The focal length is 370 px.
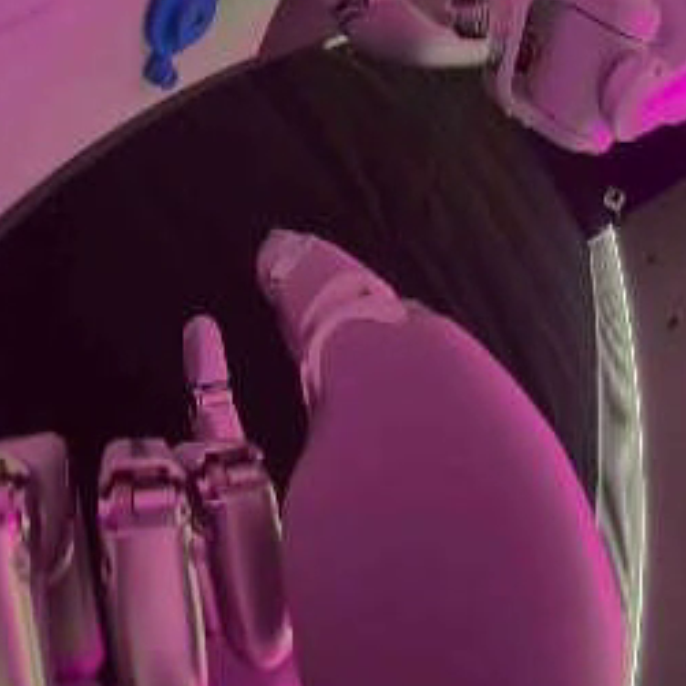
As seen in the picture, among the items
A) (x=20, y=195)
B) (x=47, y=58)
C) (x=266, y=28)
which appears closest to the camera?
(x=47, y=58)

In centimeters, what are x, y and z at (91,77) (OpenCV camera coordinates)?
(-15.2, -14.1, 17.7)

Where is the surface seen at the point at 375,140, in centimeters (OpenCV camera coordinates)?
(10.5, -49.0, 106.0)

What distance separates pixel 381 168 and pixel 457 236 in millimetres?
319

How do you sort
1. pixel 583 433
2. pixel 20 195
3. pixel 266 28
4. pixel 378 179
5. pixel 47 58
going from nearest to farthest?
pixel 47 58 < pixel 20 195 < pixel 266 28 < pixel 378 179 < pixel 583 433

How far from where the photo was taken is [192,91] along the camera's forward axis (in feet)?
0.996

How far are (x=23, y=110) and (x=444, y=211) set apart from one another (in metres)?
1.161

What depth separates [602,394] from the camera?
4.867ft

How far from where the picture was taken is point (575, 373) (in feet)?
4.728

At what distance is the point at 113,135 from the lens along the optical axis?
0.238 m

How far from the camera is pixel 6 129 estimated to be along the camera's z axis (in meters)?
0.136

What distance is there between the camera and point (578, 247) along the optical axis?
205.1 cm

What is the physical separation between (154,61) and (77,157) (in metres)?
0.078

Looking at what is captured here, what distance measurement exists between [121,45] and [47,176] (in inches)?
3.45

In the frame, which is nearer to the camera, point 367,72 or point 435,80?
point 367,72

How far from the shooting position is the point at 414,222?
1.029m

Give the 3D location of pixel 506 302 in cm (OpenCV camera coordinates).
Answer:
(57.7, -12.6, 123.4)

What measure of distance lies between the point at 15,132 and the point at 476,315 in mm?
1105

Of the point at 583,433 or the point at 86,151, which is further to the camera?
the point at 583,433

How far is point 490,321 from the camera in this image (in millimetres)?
1125

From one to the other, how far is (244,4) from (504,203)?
1.488 metres

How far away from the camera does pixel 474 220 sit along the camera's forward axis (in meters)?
1.275
